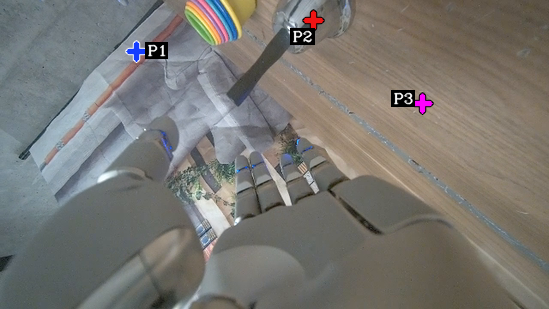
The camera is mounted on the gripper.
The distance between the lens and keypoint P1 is 791 millimeters.
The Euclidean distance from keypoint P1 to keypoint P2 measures 910 millimeters.
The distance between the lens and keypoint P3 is 187 millimeters.
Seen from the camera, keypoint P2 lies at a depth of 161 millimeters.
